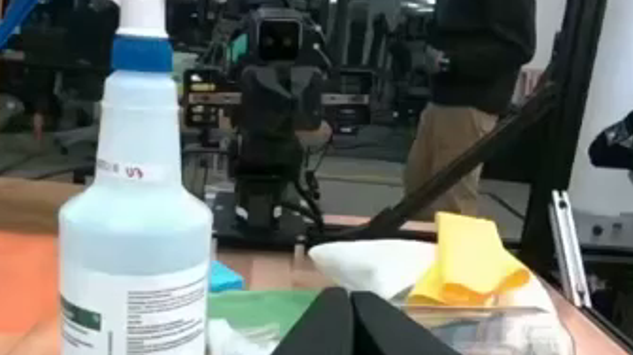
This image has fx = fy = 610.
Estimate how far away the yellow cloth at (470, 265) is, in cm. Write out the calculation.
Actual span ≈ 9.1 cm
Endpoints: (436, 260), (529, 276)
Span in pixels = sqrt((529 - 436)^2 + (276 - 260)^2) = 94 px
Distance = focal length * actual span / span in pixels = 610 * 9.1 / 94 = 59.1 cm
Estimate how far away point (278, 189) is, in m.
0.762
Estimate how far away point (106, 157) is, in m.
0.330
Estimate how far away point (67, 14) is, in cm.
420.8
